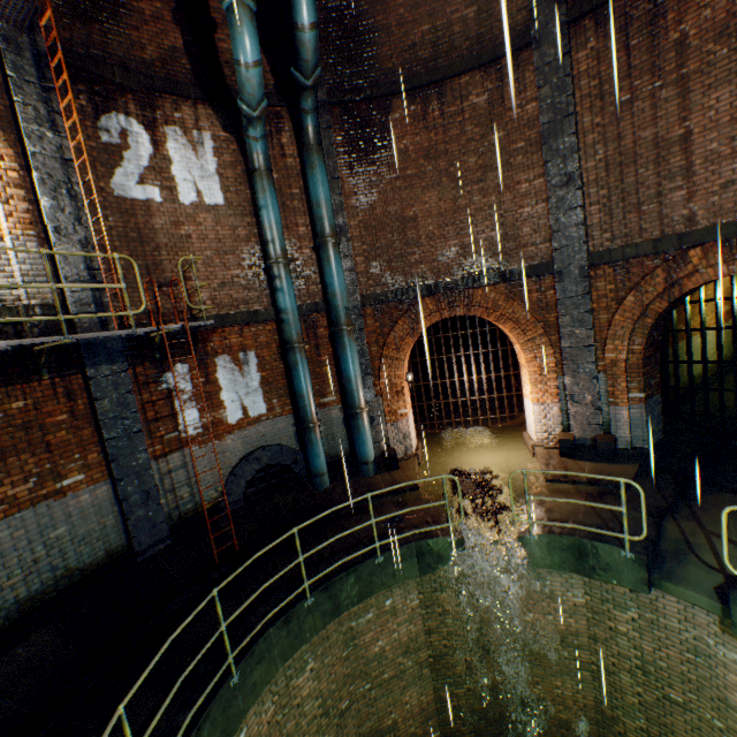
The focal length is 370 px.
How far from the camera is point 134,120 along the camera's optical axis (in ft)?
24.5

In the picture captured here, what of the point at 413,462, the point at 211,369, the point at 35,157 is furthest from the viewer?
the point at 413,462

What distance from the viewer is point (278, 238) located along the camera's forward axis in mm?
8555

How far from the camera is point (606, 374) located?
27.9ft

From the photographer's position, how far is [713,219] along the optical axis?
22.5ft

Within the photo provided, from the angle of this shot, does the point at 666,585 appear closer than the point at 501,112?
Yes

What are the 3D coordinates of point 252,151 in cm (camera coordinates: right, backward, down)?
(-260, -828, -488)

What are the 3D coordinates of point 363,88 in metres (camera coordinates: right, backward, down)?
(-0.13, -9.11, -6.93)

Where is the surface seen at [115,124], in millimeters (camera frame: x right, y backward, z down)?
(-4968, -7242, -4787)

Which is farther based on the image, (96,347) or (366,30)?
(366,30)

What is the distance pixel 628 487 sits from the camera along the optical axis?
7527mm

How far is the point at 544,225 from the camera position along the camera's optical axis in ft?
28.6

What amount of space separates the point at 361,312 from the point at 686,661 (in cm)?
892

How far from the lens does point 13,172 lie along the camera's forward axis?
5.93 metres

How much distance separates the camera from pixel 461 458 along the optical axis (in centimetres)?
1094

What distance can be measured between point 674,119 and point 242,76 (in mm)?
8156

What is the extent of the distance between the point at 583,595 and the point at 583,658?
1.34m

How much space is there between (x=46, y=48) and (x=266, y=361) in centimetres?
671

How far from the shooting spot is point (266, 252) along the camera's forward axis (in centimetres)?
903

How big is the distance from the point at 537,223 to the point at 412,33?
5.48 metres

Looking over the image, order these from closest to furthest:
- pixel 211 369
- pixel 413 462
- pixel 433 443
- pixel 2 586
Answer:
pixel 2 586, pixel 211 369, pixel 413 462, pixel 433 443

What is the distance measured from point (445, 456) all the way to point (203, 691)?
811 cm

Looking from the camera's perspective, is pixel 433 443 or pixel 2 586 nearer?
pixel 2 586
